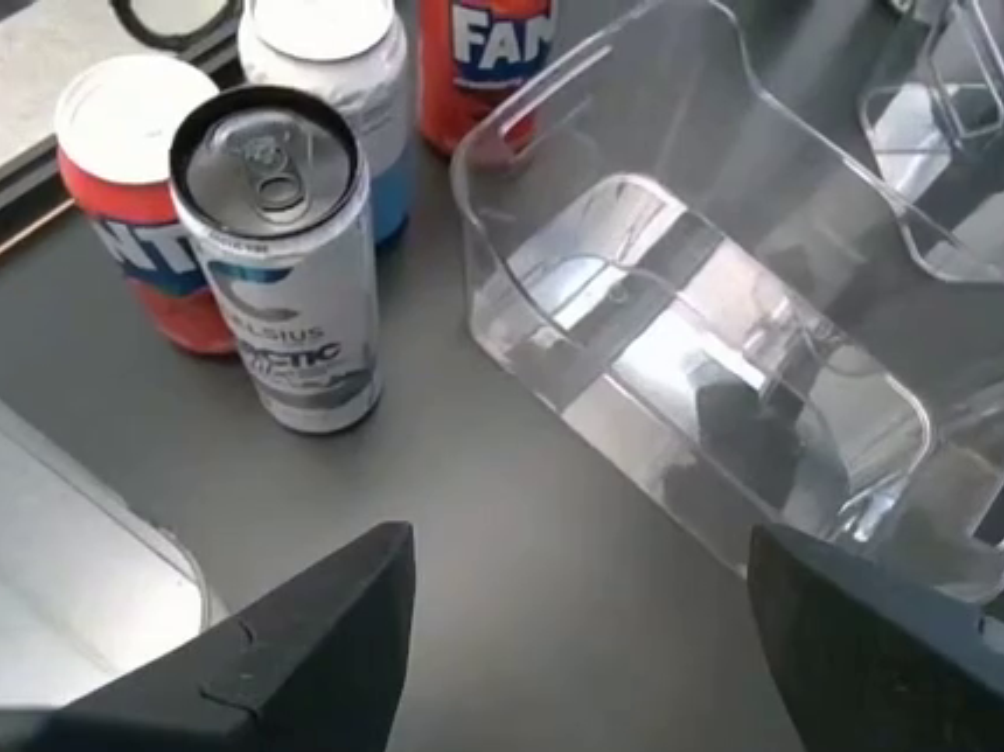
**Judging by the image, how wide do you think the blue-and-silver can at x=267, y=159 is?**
It measures about 5.7 cm.

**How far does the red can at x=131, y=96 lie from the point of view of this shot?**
Approximately 25.8 cm.

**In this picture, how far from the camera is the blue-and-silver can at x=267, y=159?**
21.9 cm.

